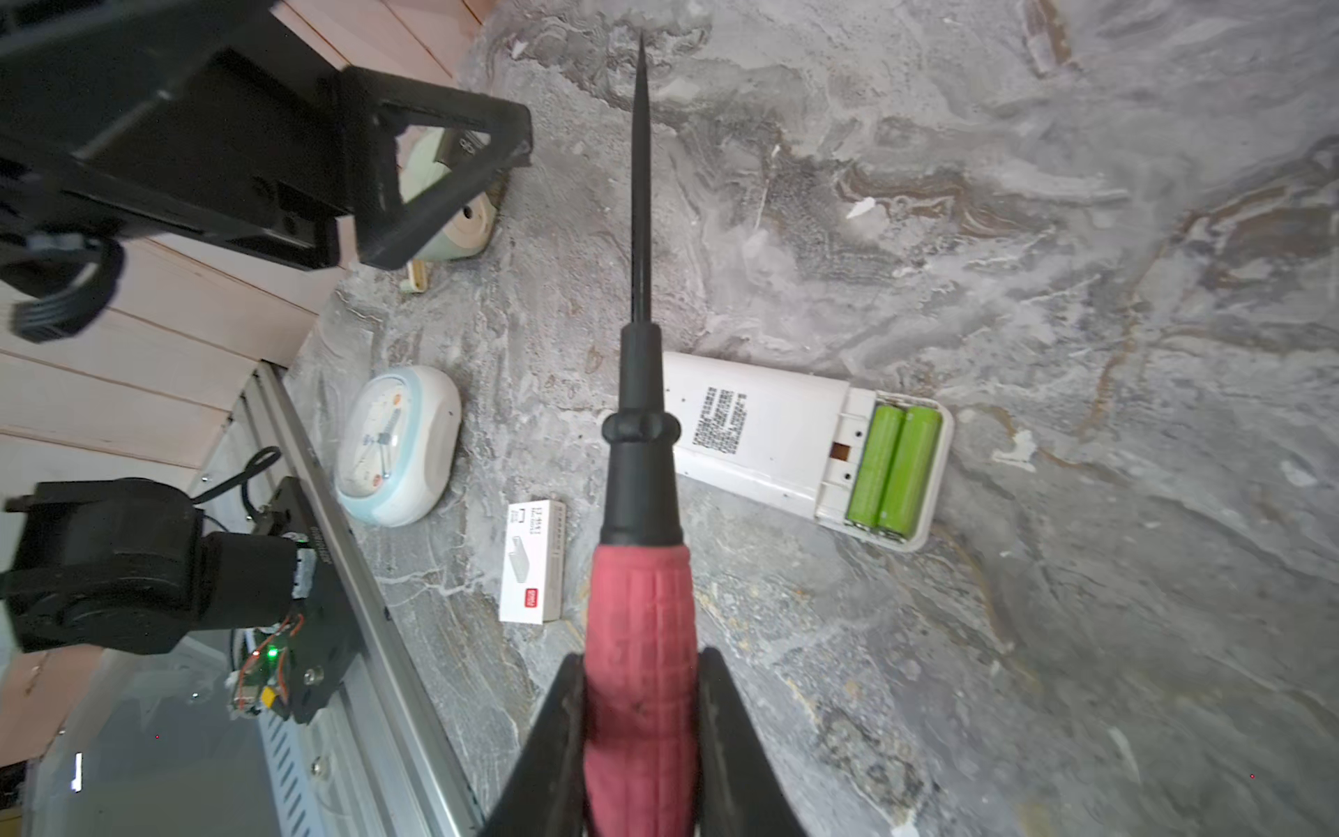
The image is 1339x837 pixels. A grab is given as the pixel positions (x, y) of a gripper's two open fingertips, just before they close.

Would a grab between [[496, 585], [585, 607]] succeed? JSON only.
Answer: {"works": true}

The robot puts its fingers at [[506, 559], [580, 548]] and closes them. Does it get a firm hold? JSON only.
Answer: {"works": true}

